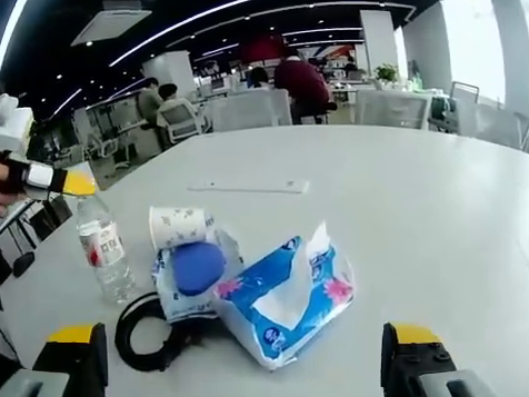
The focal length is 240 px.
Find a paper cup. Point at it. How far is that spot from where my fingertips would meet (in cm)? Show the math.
Where the fingertips would meet: pixel (257, 317), depth ≈ 12.8 cm
Paper cup: pixel (176, 226), depth ≈ 34.7 cm
Forward = object depth − fingertip depth = 34.7 − 12.8 = 21.9 cm
Right of the fingertips ≈ -10.4 cm
Down from the fingertips ≈ -4.9 cm
Total distance = √(forward² + right² + down²) = √(21.9² + (-10.4)² + (-4.9)²) = 24.7 cm
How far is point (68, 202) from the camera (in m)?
1.63
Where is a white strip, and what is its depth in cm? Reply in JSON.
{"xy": [138, 46], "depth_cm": 359.4}
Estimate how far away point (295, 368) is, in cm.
19.9
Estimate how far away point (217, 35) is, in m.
4.32
